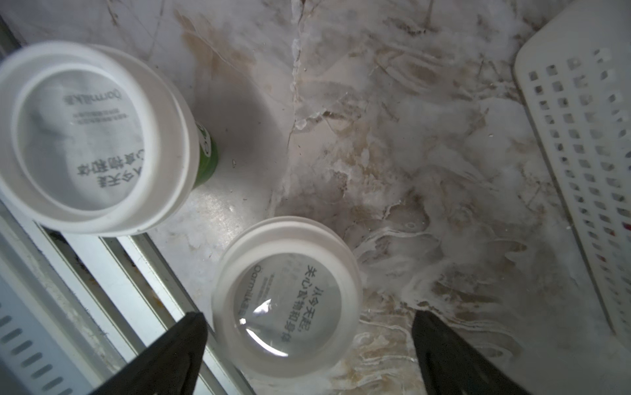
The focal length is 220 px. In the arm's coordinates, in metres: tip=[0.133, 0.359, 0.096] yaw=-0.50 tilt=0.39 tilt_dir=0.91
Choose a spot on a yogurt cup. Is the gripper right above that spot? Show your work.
Yogurt cup: at (286, 300)
Spot straight below the gripper: (310, 306)
Gap right in the picture: about -0.012 m
Gap up in the picture: about 0.003 m
Picture right, in the arm's axes = (cos(yaw), sin(yaw)) = (cos(-0.50), sin(-0.50)) = (0.878, -0.479)
Picture up, in the arm's axes = (-sin(yaw), cos(yaw)) = (0.479, 0.878)
Move = gap right * picture right + gap up * picture up = -0.012 * (0.878, -0.479) + 0.003 * (0.479, 0.878) = (-0.009, 0.008) m
New position = tip + move = (0.133, 0.359) + (-0.009, 0.008) = (0.124, 0.367) m
Distance to move = sqrt((-0.009)^2 + 0.008^2) = 0.012 m
Lined up (within 0.02 m)? 0.012 < 0.02, so yes
